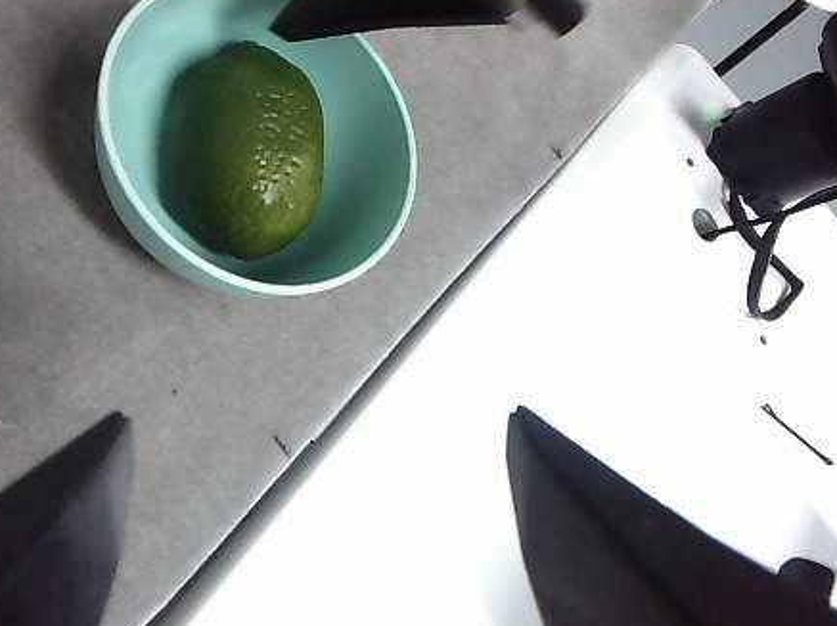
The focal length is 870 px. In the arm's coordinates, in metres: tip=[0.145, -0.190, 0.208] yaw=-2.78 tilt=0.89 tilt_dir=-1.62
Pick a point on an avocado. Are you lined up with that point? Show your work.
Avocado: pixel (248, 146)
Where the gripper would land, going straight down: (68, 544)
Gap right in the picture ≈ 0.037 m
Gap up in the picture ≈ 0.128 m
Picture right, in the arm's axes = (cos(yaw), sin(yaw)) = (cos(-2.78), sin(-2.78)) = (-0.935, -0.354)
Picture up, in the arm's axes = (-sin(yaw), cos(yaw)) = (0.354, -0.935)
Move = gap right × picture right + gap up × picture up = 0.037 × (-0.935, -0.354) + 0.128 × (0.354, -0.935) = (0.011, -0.133) m
New position = tip + move = (0.145, -0.190) + (0.011, -0.133) = (0.156, -0.323) m
Length of the move = √(0.011² + (-0.133)²) = 0.133 m
Lined up (within 0.02 m)? 0.133 ≥ 0.02, so no
